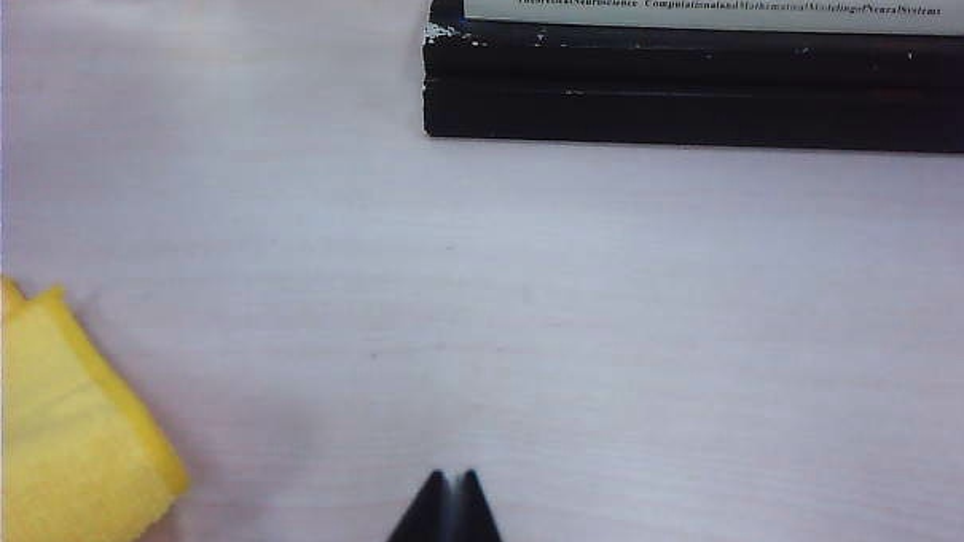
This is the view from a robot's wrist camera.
Looking at the image, is the rag located at (64, 456) situated on the gripper's left or right? Use a full sentence.
Answer:
From the hand's current position, the rag located at (64, 456) is to the left.
How far in front of the tool tip does the rag located at (64, 456) sit along the tool axis, ignoring sideways offset? I need it in inches. Use a full sentence.
Answer:
The approach-axis offset between the TCP and the rag located at (64, 456) is 2.4 inches.
